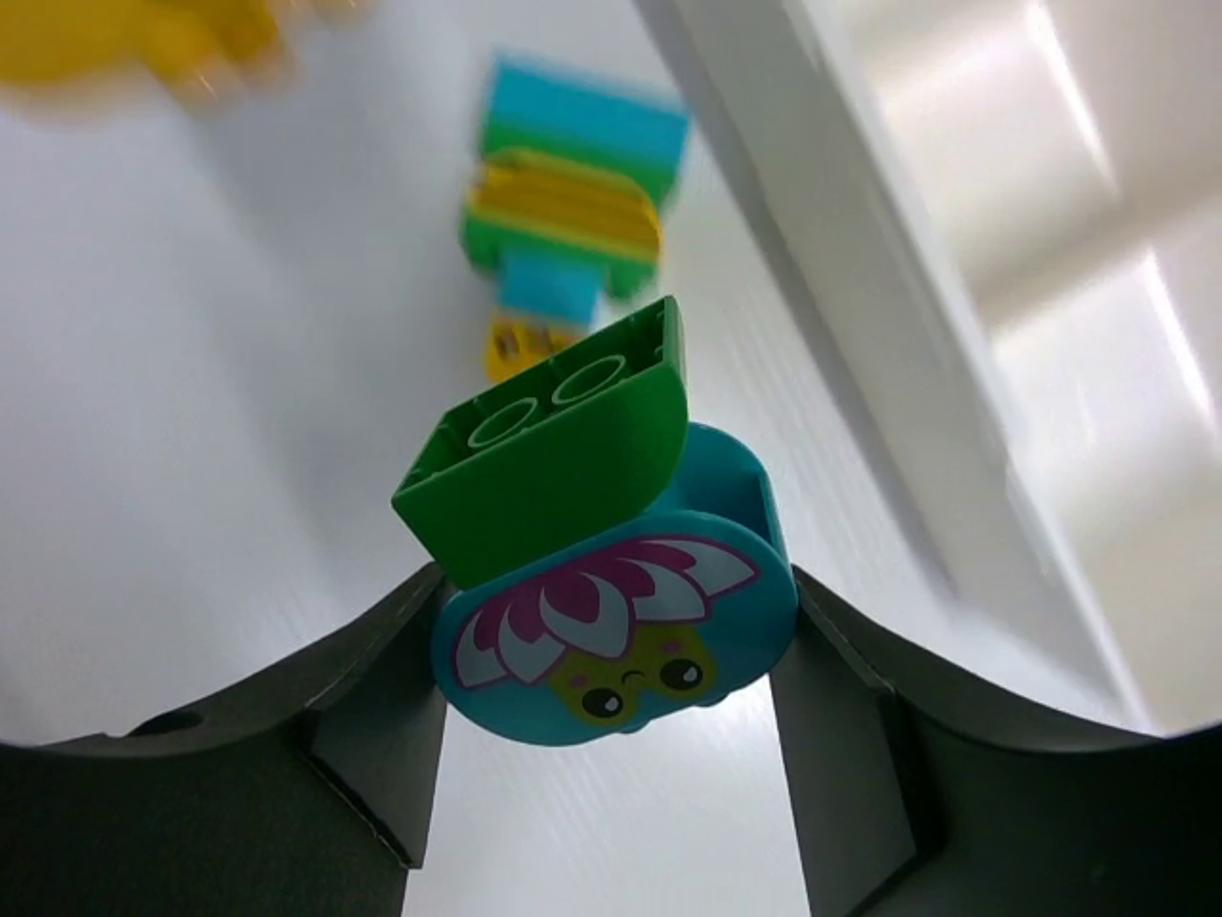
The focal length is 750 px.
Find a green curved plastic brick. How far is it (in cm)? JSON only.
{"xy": [554, 457], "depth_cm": 10.6}
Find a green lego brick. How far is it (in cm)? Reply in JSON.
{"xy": [503, 134], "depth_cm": 22.9}
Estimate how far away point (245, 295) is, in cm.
25.3
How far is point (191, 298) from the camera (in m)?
0.251
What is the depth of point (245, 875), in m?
0.063
